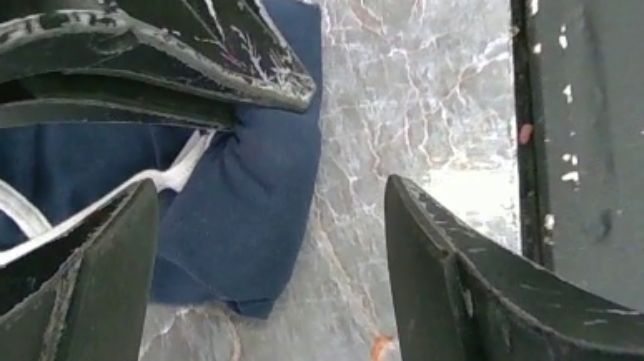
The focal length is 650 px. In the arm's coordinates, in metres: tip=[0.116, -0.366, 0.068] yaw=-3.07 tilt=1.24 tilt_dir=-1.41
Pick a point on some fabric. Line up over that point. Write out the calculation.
Fabric: at (235, 223)
Spot straight below the gripper: (322, 227)
Error right in the picture ≈ -0.021 m
Error up in the picture ≈ -0.001 m
Picture right, in the arm's axes = (cos(yaw), sin(yaw)) = (cos(-3.07), sin(-3.07)) = (-0.997, -0.072)
Picture up, in the arm's axes = (-sin(yaw), cos(yaw)) = (0.072, -0.997)
Move = error right × picture right + error up × picture up = -0.021 × (-0.997, -0.072) + (-0.001) × (0.072, -0.997) = (0.021, 0.003) m
Target = tip + move = (0.116, -0.366) + (0.021, 0.003) = (0.137, -0.363) m
Length of the move = √(0.021² + 0.003²) = 0.021 m
Lined up before the move (within 0.02 m)? 0.021 ≥ 0.02, so no
